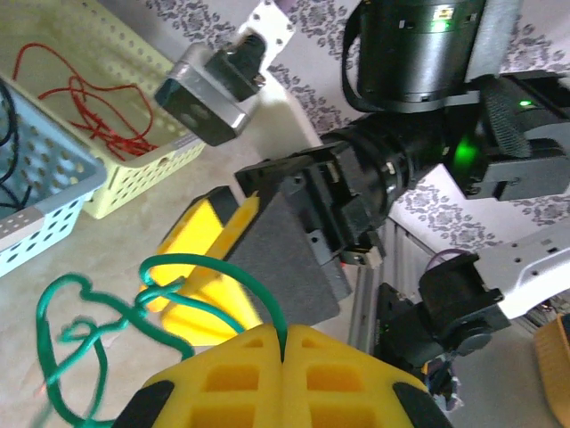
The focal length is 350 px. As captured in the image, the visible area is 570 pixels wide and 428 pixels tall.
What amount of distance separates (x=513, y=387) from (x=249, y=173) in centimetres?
60.7

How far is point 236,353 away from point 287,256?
62 mm

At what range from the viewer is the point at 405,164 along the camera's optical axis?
0.649 feet

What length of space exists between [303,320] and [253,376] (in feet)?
0.229

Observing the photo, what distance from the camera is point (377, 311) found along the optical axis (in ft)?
1.574

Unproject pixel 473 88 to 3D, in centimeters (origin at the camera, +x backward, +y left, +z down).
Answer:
(-18.2, -10.2, -6.7)

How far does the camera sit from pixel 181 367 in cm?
6.8

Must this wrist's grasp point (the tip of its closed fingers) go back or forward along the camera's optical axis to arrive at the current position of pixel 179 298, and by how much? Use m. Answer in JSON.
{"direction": "forward", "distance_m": 0.036}

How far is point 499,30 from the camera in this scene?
165 mm

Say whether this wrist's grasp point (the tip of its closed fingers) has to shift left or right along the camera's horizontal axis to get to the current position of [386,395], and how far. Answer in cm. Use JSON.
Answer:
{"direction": "right", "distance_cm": 1.7}

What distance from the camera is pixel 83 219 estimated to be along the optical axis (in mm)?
323

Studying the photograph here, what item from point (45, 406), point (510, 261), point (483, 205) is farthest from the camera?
point (483, 205)

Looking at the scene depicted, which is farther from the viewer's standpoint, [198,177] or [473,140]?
[198,177]

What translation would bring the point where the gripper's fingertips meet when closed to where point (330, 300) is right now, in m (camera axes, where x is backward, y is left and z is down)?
(-0.049, -0.020, 0.000)

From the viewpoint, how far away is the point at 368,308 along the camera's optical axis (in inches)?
18.79

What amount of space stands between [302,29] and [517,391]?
68.0 centimetres

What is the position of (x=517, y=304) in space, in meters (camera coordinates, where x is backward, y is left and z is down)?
(-0.336, -0.231, 0.085)

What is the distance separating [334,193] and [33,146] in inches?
10.29

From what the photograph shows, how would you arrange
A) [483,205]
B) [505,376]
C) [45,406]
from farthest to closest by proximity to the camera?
1. [483,205]
2. [505,376]
3. [45,406]

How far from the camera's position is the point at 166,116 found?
47.2 cm

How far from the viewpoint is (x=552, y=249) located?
1.078 ft

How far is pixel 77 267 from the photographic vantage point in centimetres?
29.1

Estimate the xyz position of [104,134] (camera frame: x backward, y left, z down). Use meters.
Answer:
(-0.396, 0.198, -0.094)

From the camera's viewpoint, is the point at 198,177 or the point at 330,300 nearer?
the point at 330,300

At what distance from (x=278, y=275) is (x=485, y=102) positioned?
0.475ft

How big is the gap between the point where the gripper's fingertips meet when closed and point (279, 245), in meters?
0.044

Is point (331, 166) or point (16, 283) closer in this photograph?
point (331, 166)
